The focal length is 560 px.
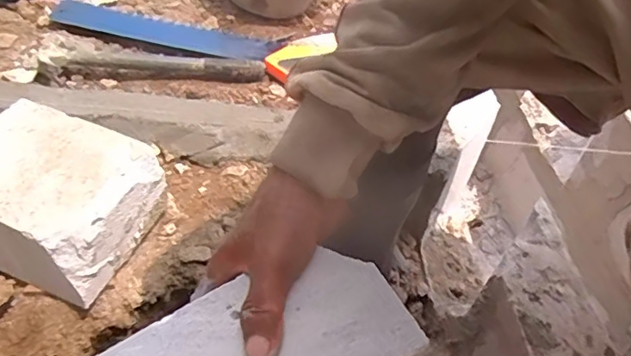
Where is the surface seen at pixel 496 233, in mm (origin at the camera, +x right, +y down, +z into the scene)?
(393, 119, 1284)

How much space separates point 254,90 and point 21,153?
0.41 meters

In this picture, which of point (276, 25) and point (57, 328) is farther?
point (276, 25)

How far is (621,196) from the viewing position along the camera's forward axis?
94.8cm

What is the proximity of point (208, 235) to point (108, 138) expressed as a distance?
0.17 metres

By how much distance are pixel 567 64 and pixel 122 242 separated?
18.26 inches

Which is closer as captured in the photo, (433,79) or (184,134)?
(433,79)

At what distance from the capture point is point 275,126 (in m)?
0.80

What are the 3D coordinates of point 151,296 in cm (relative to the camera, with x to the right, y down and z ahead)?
(-18.8, 13.5, 62.8)

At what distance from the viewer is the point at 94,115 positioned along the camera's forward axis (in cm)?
76.3

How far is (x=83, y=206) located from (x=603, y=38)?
48.4 centimetres

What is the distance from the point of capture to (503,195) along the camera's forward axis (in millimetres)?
1338

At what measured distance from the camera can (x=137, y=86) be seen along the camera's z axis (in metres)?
0.89

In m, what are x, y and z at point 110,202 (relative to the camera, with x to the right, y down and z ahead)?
(-0.210, 0.025, 0.557)

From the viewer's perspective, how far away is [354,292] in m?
0.36

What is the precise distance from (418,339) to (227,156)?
19.12 inches

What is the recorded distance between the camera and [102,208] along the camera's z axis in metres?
0.55

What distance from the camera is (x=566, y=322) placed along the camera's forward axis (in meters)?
0.65

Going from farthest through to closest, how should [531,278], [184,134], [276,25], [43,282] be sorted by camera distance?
[276,25] → [184,134] → [531,278] → [43,282]

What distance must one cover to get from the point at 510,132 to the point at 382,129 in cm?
96.8

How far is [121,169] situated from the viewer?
0.59 m

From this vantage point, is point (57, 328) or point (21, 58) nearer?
point (57, 328)

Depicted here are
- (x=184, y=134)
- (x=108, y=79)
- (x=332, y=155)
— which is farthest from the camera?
(x=108, y=79)
